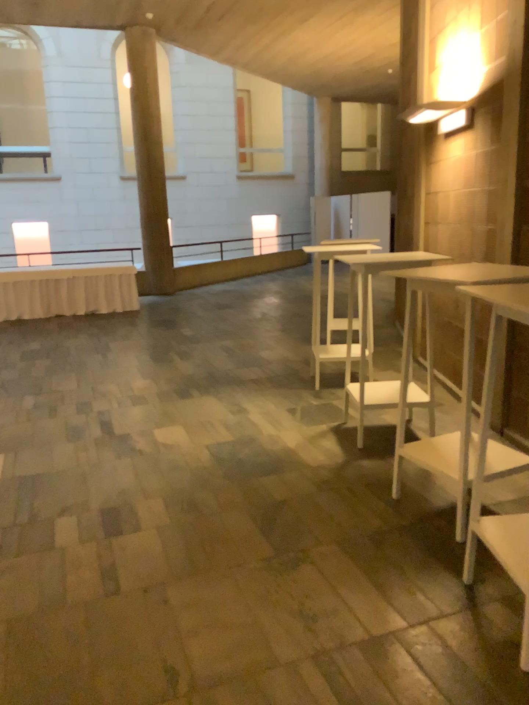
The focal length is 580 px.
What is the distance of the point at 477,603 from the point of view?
2164 mm

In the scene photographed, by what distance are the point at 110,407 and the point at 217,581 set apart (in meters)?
2.46

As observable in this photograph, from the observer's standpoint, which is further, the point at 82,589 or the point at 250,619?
the point at 82,589

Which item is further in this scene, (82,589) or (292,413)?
(292,413)

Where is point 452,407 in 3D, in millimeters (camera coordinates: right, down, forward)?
(1249, 417, 3822)

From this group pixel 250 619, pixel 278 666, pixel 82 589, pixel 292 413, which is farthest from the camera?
pixel 292 413

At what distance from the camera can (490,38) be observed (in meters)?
3.47

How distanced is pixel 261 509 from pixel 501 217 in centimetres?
233

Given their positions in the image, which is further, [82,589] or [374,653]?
[82,589]

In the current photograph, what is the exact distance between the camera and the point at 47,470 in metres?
3.46

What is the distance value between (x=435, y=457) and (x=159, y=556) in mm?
1372

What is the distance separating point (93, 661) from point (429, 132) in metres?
4.65

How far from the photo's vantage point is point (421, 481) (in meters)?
2.88

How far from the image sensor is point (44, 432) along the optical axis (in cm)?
409

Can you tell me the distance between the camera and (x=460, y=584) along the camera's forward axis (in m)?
2.26

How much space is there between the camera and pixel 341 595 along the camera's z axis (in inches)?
88.3

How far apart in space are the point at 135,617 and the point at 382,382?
2371 mm

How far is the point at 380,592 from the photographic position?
7.38 feet

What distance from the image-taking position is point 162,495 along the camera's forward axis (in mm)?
3102

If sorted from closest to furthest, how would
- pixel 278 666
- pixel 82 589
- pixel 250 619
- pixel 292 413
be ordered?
pixel 278 666, pixel 250 619, pixel 82 589, pixel 292 413

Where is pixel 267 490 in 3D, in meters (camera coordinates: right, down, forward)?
(0.02, 0.79, 3.13)

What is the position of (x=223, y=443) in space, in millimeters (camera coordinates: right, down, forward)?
(-264, 648, 3789)

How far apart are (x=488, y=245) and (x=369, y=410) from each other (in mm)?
1354
